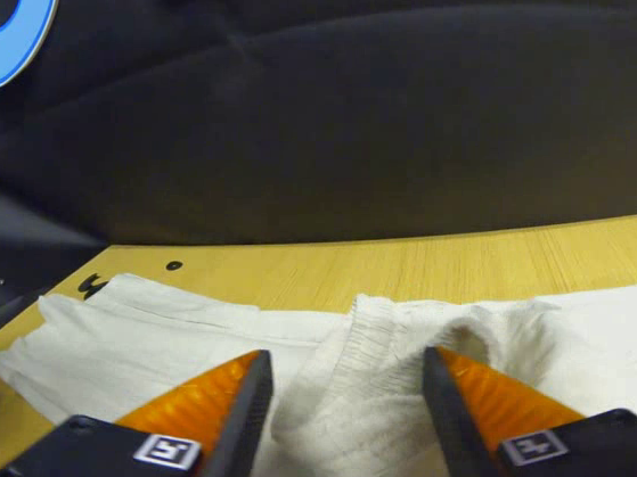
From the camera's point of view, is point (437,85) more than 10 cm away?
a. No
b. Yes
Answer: b. Yes
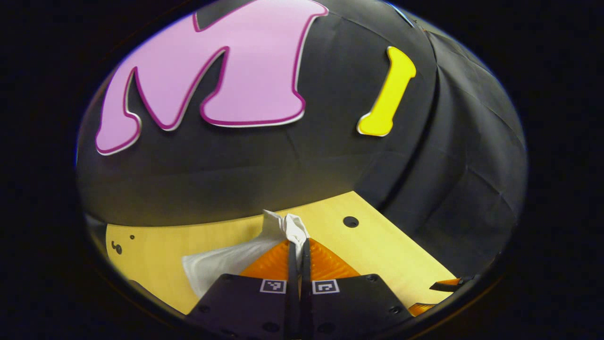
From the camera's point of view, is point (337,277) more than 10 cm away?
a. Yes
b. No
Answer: b. No
